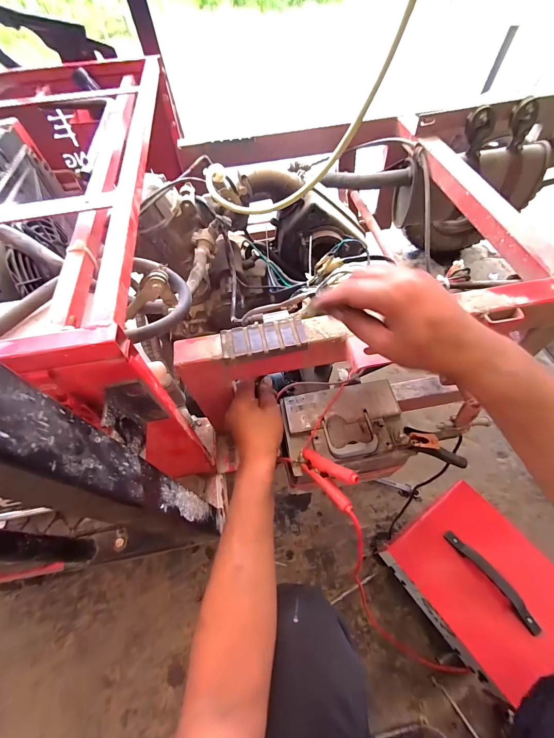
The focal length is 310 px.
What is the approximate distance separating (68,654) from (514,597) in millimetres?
895

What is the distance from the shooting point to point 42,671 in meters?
0.654

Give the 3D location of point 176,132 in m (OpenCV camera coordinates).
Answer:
(-0.247, -0.578, 0.763)

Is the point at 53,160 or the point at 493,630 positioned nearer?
the point at 493,630

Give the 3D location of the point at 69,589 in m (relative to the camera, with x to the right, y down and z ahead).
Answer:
(-0.483, 0.514, 0.727)

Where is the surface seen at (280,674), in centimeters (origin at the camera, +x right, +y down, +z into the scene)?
(0.4, 33.3, 33.9)

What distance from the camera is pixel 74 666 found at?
659 millimetres

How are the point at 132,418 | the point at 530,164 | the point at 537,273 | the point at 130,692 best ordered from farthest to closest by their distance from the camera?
1. the point at 530,164
2. the point at 130,692
3. the point at 537,273
4. the point at 132,418

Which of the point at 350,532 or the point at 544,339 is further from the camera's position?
the point at 350,532

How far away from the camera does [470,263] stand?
134.5cm

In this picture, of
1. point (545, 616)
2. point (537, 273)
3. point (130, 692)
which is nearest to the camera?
point (537, 273)

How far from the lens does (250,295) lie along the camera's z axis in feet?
2.226

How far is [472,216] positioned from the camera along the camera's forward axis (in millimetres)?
552

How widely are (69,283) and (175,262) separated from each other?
308 millimetres

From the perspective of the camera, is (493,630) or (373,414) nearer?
(373,414)

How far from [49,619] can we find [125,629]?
0.587ft

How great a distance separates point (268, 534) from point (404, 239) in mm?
1278

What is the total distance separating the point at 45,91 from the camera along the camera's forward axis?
628 millimetres

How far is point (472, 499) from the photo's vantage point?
636mm

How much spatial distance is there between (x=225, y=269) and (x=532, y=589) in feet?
2.628

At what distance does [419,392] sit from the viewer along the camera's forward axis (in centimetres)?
60.2

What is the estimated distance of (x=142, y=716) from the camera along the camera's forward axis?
2.016 ft

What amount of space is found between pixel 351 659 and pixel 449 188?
78.5 centimetres
